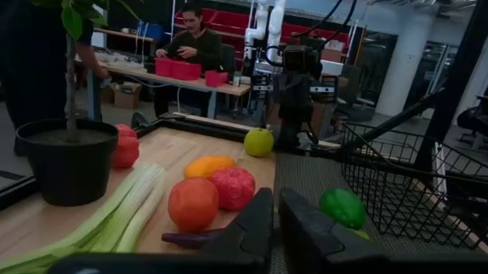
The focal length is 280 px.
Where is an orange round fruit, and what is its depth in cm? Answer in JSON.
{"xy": [193, 202], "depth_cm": 35.1}
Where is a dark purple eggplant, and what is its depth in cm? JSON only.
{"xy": [193, 241], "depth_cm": 34.3}
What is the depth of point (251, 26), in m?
2.326
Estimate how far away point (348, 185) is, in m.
0.613
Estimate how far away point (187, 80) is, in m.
2.213
